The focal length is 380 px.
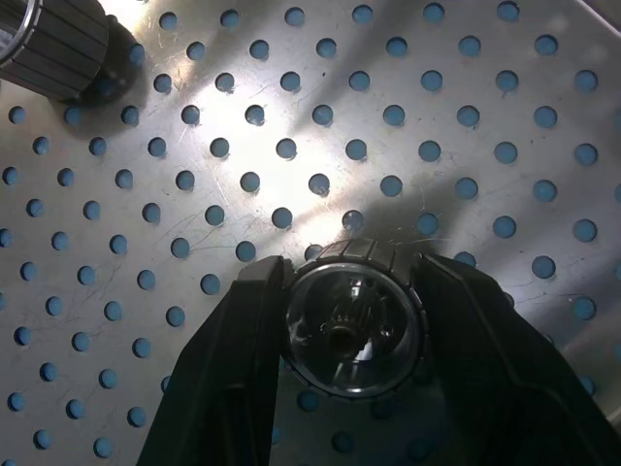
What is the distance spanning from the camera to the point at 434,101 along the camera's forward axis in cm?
11.4

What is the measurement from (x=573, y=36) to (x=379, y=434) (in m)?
0.128

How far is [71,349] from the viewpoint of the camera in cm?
12.5

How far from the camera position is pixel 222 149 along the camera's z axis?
12.3 centimetres

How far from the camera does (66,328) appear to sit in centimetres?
12.5

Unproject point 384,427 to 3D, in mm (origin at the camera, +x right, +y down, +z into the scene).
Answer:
(21, 54, 105)

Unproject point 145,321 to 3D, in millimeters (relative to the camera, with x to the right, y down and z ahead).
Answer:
(-53, 28, 122)

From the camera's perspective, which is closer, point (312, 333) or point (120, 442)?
point (312, 333)

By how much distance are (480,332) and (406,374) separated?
0.030 metres

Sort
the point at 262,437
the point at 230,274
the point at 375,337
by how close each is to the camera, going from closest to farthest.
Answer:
the point at 262,437 < the point at 375,337 < the point at 230,274

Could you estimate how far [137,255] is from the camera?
12.3 cm

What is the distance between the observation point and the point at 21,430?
125 mm

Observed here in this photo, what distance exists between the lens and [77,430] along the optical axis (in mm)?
123

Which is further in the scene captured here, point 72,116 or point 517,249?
point 72,116

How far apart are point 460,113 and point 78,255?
0.131m

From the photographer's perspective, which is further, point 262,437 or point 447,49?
point 447,49

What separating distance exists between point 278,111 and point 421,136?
0.045 metres

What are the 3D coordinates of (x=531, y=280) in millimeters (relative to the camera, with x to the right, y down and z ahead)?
(63, 12, 106)

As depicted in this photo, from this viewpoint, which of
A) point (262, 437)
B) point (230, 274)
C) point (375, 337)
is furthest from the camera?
point (230, 274)

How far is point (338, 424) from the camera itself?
10.7 centimetres

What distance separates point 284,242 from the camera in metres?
0.118

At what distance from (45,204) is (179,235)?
0.166 ft

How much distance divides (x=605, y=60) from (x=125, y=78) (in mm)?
150
